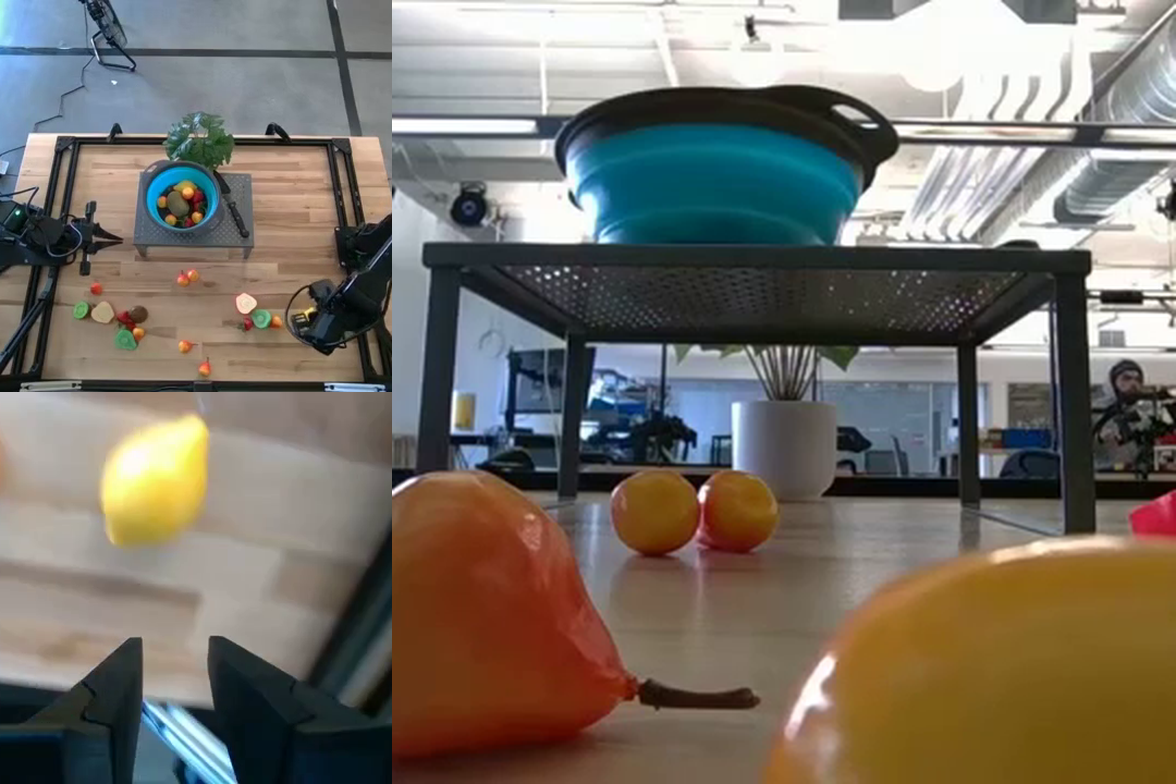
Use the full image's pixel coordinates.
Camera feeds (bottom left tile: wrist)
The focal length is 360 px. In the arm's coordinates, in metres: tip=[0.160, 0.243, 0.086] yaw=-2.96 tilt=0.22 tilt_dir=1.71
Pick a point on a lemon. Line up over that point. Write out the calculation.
Lemon: at (155, 482)
Going straight down, the gripper lands at: (169, 526)
Gap right in the image ≈ -0.008 m
Gap up in the image ≈ 0.034 m
Image right, in the arm's axes = (cos(yaw), sin(yaw)) = (cos(-2.96), sin(-2.96)) = (-0.984, -0.181)
Image up, in the arm's axes = (-sin(yaw), cos(yaw)) = (0.181, -0.984)
Move = gap right × image right + gap up × image up = -0.008 × (-0.984, -0.181) + 0.034 × (0.181, -0.984) = (0.014, -0.032) m
New position = tip + move = (0.160, 0.243) + (0.014, -0.032) = (0.174, 0.211) m
Length of the move = √(0.014² + (-0.032)²) = 0.035 m
Lined up to begin with (within 0.02 m)? 0.035 ≥ 0.02, so no
